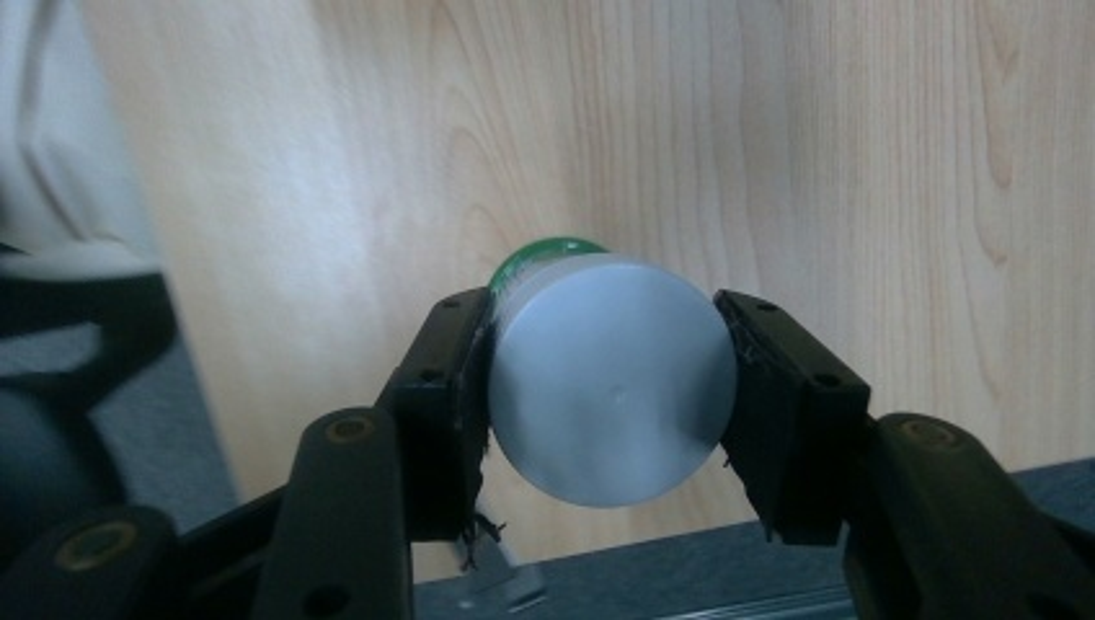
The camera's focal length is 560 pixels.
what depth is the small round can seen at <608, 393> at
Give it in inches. About 3.4 in.
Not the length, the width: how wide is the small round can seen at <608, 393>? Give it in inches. Best guess: 1.5 in.
